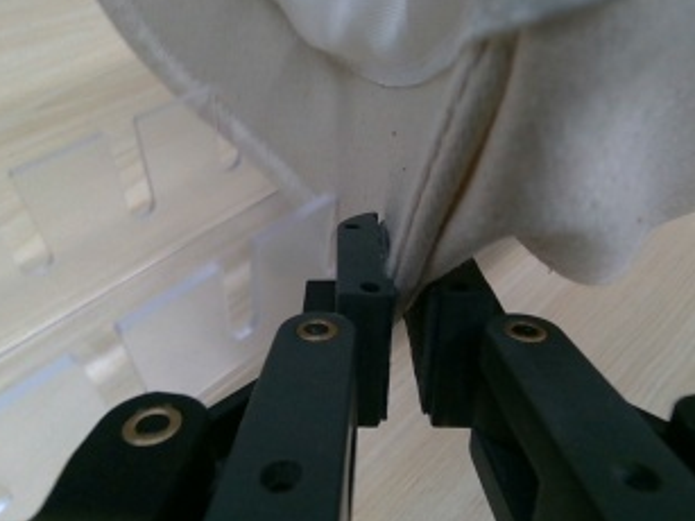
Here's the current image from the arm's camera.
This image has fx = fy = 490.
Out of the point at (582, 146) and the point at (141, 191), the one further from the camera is the point at (141, 191).
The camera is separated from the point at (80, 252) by 18 cm.
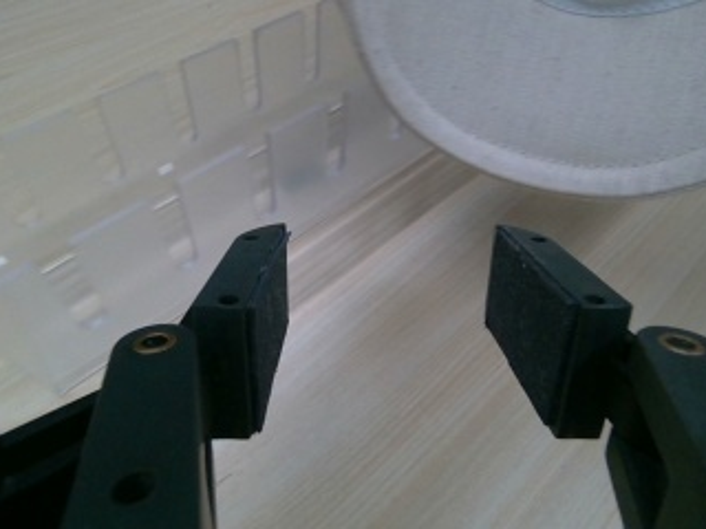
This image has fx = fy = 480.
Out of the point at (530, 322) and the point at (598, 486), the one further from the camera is the point at (598, 486).
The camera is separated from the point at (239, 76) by 23 cm.
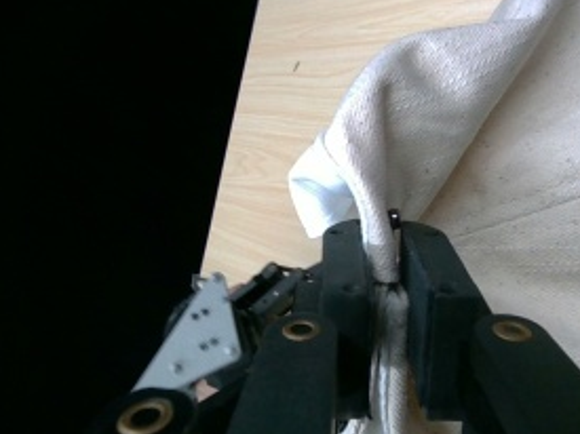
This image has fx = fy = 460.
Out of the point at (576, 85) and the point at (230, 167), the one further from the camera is the point at (230, 167).
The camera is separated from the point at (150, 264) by 89 cm.
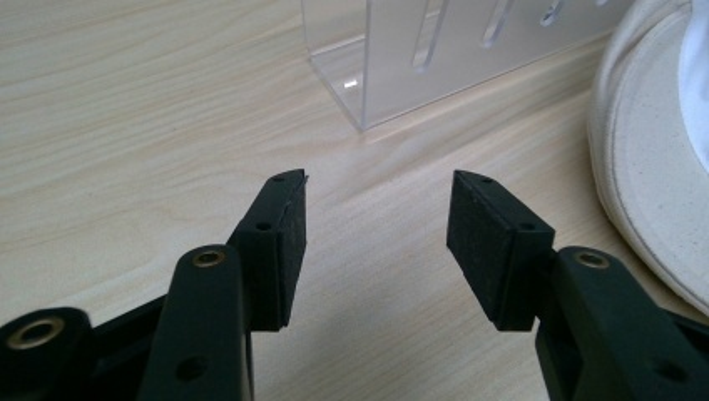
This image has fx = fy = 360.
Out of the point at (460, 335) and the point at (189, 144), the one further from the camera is the point at (189, 144).
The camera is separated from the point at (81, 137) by 18 cm.
